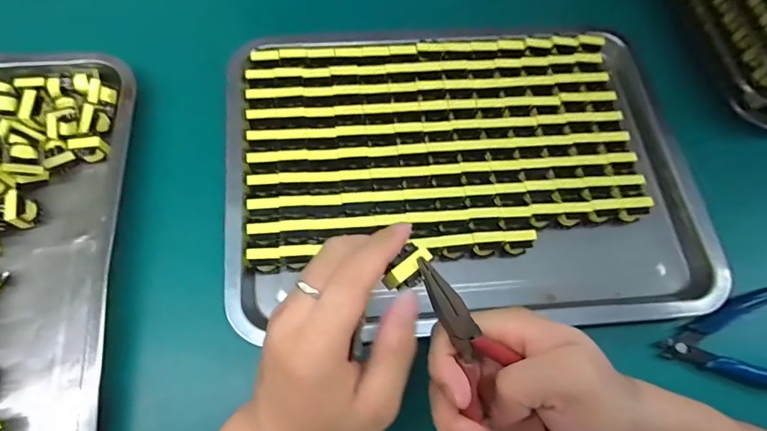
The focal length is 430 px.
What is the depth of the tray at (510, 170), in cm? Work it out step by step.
Opposite edges: (224, 218), (700, 193)
True size ≈ 40.3 cm
Size in pixels = √((700 - 224)² + (218 - 193)²) = 477 px
Depth = focal length · true size / size in pixels = 430 · 40.3 / 477 = 36.3 cm
